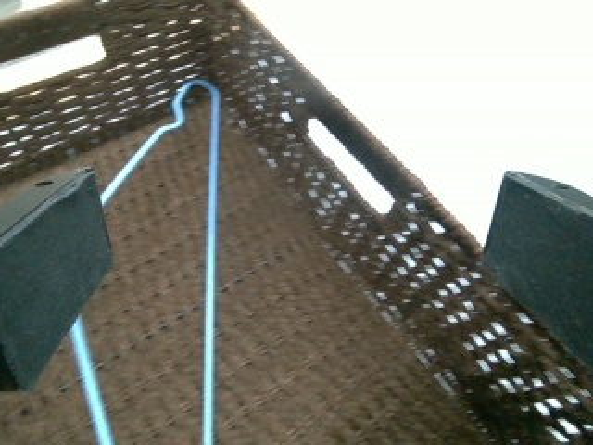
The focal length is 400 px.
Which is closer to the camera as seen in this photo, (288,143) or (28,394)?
(28,394)

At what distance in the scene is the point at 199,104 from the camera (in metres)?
0.37

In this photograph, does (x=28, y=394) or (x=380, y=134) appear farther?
(x=380, y=134)

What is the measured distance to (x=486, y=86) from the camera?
0.43 m

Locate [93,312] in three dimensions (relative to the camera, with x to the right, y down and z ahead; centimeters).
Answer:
(-13.9, 6.2, 26.7)

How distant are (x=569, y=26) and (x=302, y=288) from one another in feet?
1.56

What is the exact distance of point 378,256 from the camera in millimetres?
273

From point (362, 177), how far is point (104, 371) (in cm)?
24.8

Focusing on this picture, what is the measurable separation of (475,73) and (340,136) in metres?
0.28

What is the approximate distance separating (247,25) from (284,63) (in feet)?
0.14

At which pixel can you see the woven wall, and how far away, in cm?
[399, 241], 24.5 cm

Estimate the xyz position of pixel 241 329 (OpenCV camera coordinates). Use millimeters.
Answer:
(-38, 74, 276)

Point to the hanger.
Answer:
(212, 230)

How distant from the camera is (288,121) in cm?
29.1

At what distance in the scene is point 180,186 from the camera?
324 mm

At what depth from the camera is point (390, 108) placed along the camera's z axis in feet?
1.31

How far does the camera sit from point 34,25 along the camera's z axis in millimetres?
254

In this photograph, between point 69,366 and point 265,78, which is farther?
point 265,78

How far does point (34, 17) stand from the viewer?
0.825 feet
